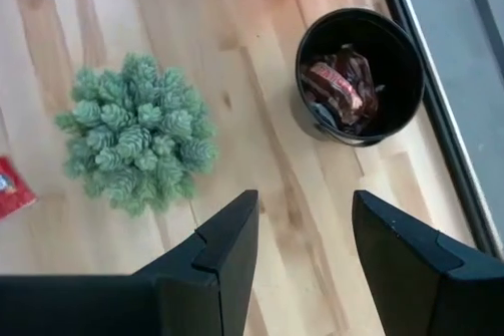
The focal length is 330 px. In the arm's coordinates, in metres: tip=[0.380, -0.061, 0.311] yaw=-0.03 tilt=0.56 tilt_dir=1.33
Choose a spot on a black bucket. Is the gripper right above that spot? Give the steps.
Black bucket: pixel (355, 26)
Where the gripper would land: (260, 213)
Error right in the picture ≈ 0.101 m
Error up in the picture ≈ 0.210 m
Picture right, in the arm's axes = (cos(yaw), sin(yaw)) = (cos(-0.03), sin(-0.03)) = (1.000, -0.030)
Picture up, in the arm's axes = (-sin(yaw), cos(yaw)) = (0.030, 1.000)
Move = error right × picture right + error up × picture up = 0.101 × (1.000, -0.030) + 0.210 × (0.030, 1.000) = (0.107, 0.207) m
New position = tip + move = (0.380, -0.061) + (0.107, 0.207) = (0.487, 0.146) m
Length of the move = √(0.107² + 0.207²) = 0.233 m
Lined up (within 0.02 m)? 0.233 ≥ 0.02, so no
